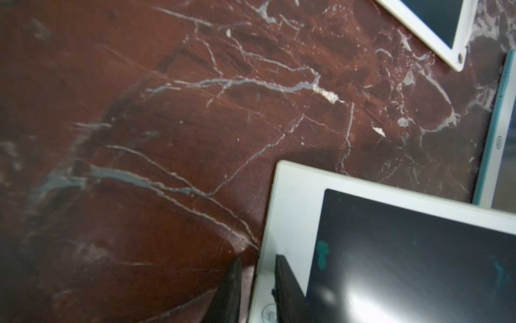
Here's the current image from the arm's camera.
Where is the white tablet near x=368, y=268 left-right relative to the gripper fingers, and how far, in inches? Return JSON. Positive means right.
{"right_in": 2.2}
